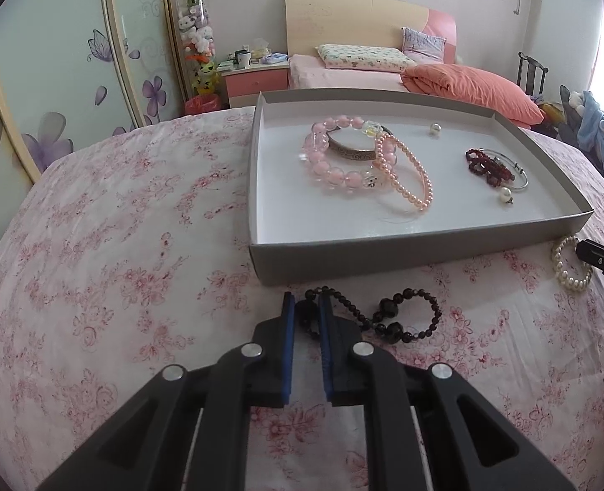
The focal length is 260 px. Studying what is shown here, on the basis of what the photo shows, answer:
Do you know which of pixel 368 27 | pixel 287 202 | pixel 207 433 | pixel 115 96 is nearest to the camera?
pixel 207 433

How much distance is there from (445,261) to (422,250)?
3.5 cm

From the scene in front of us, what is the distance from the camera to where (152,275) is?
0.14 m

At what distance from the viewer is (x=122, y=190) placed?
7.84 inches

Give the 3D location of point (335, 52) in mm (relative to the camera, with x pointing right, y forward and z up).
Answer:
(222, 1366, 1305)

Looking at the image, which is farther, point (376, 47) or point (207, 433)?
point (376, 47)

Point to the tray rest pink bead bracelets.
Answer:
(336,176)

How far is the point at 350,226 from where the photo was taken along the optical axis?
16.3cm

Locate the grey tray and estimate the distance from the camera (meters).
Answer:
[391,255], 0.125 meters

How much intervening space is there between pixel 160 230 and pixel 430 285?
0.602ft

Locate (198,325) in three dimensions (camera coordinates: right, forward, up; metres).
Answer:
(-0.055, 0.124, -0.043)

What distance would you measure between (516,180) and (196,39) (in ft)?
6.61

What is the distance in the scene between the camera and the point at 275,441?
0.294 ft

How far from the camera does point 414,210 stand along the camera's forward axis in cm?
17.1

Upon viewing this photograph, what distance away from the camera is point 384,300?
129 mm

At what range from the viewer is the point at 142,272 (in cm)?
14.5

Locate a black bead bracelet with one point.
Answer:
(403,313)

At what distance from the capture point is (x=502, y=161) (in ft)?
0.72

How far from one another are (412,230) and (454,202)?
0.06 meters

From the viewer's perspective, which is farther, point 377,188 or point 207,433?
point 377,188
